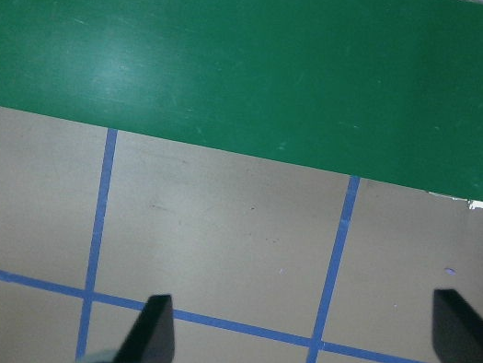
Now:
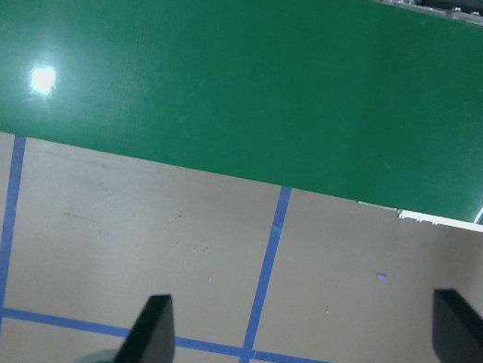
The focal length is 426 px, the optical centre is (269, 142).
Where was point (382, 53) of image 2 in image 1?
[451, 47]
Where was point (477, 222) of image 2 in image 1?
out of view
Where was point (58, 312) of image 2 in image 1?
[141, 298]
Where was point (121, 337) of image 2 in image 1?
[198, 323]
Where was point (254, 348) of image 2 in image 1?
[323, 339]
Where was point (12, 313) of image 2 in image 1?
[101, 298]
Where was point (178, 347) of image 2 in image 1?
[250, 335]
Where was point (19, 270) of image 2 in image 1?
[108, 257]
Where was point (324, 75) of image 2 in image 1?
[394, 69]
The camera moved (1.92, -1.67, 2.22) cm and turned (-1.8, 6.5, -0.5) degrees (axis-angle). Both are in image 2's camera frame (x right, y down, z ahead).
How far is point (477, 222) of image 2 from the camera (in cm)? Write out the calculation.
Match in image 1: out of view, so can't triangulate
Depth by eye ~ 34.1 cm
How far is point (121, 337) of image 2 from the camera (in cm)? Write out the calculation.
Match in image 1: (198, 323)
Lens distortion: small
With the camera's turn undone = (198, 323) rotated by (1.8, -6.5, 0.5) degrees = (147, 311)
Shift in x = 147 - 121 = 26 px
Pixels from centre = 147 - 269 = -122 px
Depth = (focal length * move right - pixels from centre * move ahead) / shift = (426 * 1.92 - (-122) * 2.22) / 26 = (817.92 - (-270.84)) / 26 = 1088.76 / 26 = 41.9 cm
